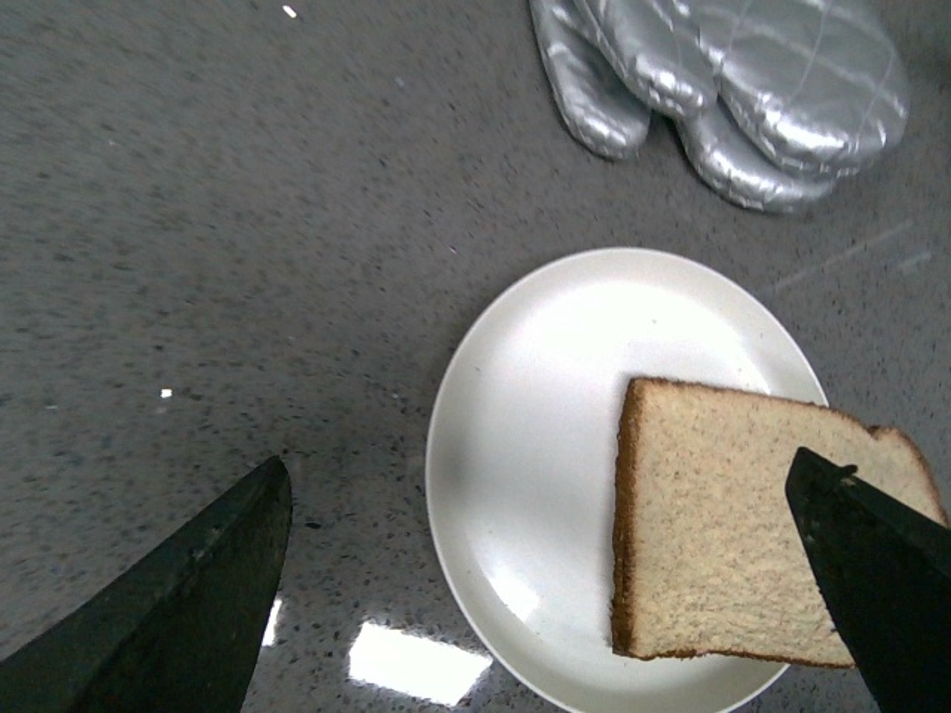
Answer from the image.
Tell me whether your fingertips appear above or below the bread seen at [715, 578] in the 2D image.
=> Above.
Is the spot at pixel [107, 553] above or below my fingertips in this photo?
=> Below.
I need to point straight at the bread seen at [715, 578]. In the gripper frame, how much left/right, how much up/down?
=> 0.084 metres to the right and 0.121 metres down.
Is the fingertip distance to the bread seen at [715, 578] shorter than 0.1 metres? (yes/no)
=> No.
